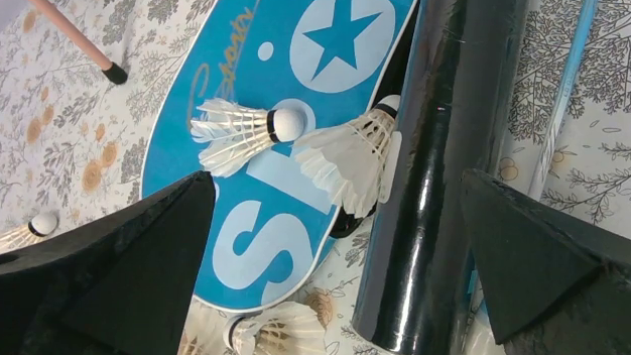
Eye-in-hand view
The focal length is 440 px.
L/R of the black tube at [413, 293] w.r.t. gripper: right
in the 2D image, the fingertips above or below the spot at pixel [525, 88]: below
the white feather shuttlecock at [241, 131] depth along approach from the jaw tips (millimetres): 132
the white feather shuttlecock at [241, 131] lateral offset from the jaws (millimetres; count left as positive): 75
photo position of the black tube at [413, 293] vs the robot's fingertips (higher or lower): lower
